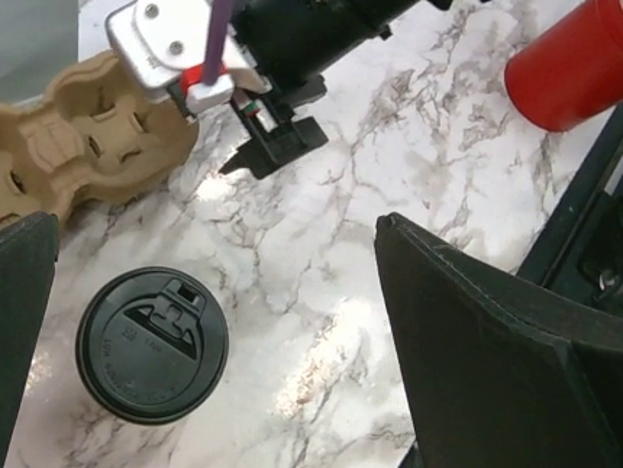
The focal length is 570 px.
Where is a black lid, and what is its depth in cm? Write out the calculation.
Location: (151, 344)
Edge pixels: (117, 414), (187, 274)
Size in pixels = sqrt((187 - 117)**2 + (414 - 274)**2) = 157 px
True size ~ 8.6 cm
Distance = focal length * true size / size in pixels = 570 * 8.6 / 157 = 31.2 cm
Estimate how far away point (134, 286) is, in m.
0.34
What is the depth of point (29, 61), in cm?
43.9
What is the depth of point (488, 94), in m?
0.63
